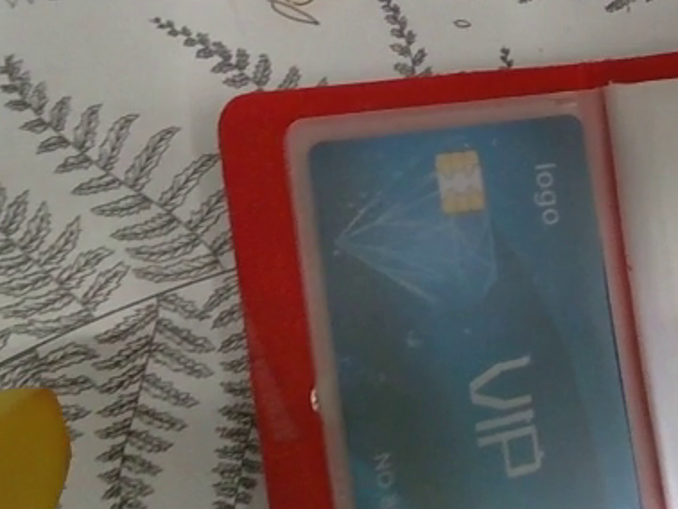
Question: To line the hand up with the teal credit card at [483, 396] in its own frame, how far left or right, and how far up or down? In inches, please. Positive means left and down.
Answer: [-0.5, 0.9]

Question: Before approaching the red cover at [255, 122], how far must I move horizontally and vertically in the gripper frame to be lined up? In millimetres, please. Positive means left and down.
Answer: [28, -22]

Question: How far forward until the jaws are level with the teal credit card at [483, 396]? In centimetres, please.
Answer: 2.6

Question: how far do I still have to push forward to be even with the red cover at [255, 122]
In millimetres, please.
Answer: 48

